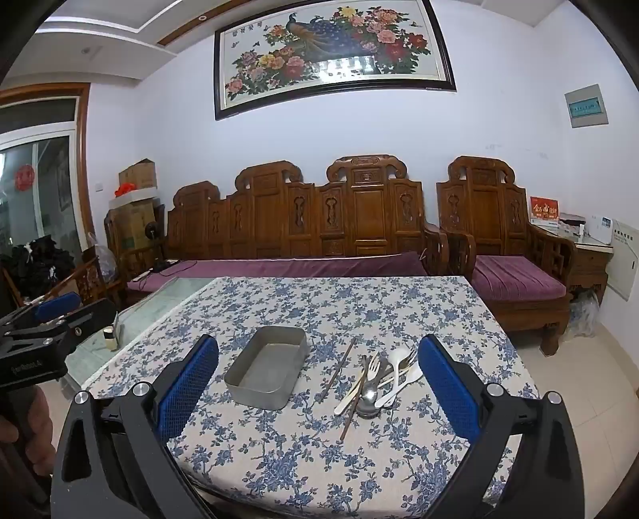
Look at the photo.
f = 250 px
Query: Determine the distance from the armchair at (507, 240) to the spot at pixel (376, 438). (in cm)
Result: Approx. 157.5 cm
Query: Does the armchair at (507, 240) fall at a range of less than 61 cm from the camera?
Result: Nope
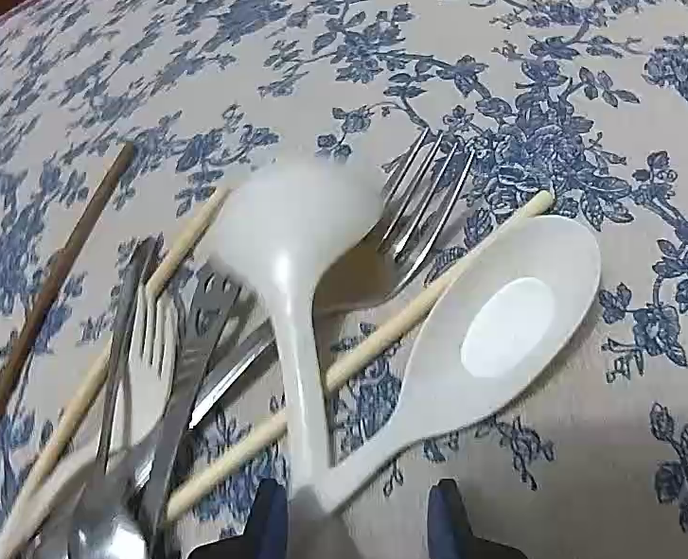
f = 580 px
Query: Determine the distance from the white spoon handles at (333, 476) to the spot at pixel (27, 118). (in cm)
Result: Approx. 32.4 cm
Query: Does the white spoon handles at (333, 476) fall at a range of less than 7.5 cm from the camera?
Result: Nope
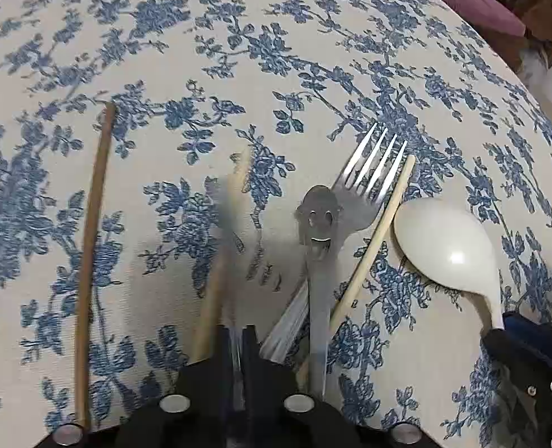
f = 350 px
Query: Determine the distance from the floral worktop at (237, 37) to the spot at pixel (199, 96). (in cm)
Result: Approx. 7.2 cm
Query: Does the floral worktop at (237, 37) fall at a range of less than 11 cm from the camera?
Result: Nope
